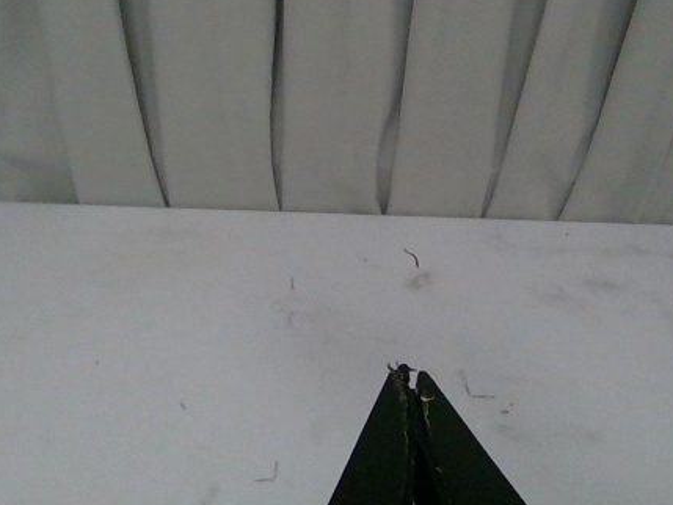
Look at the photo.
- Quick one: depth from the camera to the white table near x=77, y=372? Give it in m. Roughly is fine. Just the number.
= 0.48
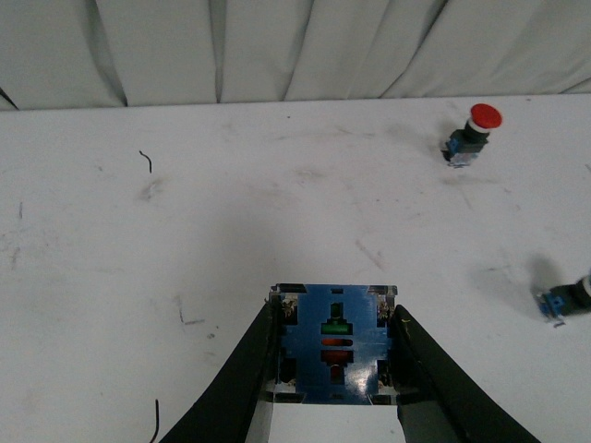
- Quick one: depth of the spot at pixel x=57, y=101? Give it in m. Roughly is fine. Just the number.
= 0.41
